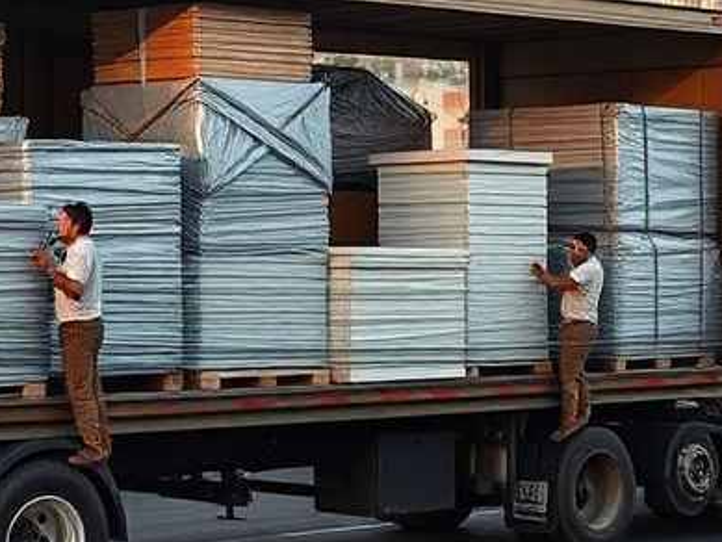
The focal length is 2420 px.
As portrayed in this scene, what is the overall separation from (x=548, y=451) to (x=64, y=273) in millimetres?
4559

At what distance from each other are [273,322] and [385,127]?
3134mm

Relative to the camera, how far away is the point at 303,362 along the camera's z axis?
13943 millimetres

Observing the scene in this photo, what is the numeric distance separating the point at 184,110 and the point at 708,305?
5.13m

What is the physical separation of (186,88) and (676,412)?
17.4 ft

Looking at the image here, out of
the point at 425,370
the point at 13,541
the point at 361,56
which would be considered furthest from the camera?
the point at 361,56

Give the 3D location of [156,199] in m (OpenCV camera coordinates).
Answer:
(-1.11, -0.39, 13.11)

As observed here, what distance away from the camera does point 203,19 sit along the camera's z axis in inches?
535

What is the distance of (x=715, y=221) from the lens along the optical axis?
1728 cm

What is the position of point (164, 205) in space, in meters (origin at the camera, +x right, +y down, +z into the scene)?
(-1.07, -0.36, 13.16)

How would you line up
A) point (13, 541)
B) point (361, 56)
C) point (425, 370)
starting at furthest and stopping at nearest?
point (361, 56) → point (425, 370) → point (13, 541)

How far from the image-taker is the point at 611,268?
16.4 metres

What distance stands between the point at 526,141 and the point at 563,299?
1.74m

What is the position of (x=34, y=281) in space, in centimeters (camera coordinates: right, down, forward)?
(-169, 5, 1250)

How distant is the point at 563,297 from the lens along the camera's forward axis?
51.6ft

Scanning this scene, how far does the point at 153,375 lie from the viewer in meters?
13.3

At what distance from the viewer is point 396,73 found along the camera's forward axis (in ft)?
66.7

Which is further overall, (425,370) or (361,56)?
(361,56)

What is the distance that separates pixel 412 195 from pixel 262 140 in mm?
1785

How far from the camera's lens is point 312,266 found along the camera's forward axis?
551 inches

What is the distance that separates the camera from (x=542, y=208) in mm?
15642

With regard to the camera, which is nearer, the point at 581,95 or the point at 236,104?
the point at 236,104

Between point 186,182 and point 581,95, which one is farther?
point 581,95
